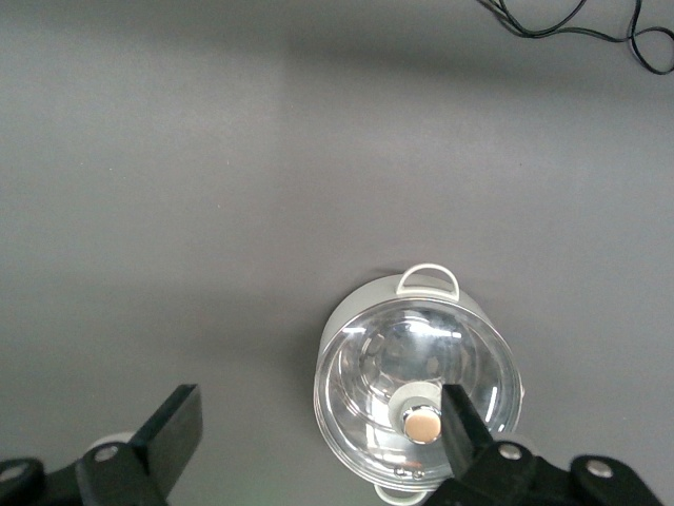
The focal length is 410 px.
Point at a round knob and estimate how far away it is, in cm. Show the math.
Pixel: (421, 425)
Opposite edges: (422, 407), (422, 443)
Size in pixels = 443 - 407 = 36 px
Actual size ~ 3.6 cm
Distance from the camera = focal length * actual size / size in pixels = 410 * 3.6 / 36 = 41.0 cm
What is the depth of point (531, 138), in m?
0.549
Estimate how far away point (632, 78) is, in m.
0.533
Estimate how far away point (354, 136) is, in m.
0.557
